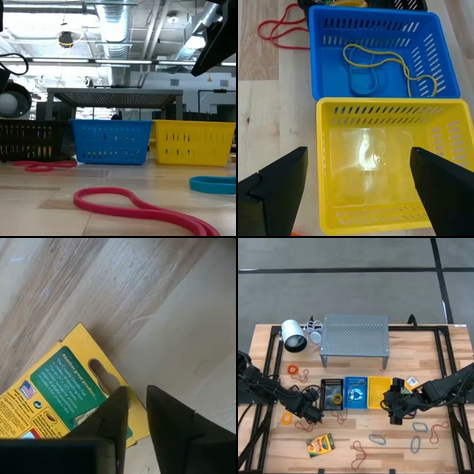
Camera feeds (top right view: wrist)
Input: offset fingertips→the yellow basket at pixel 392,163, gripper frame, all three axes
Measure in centimeters.
Output: Shift 5.0 cm to the right, 7.7 cm down and 11.3 cm forward.
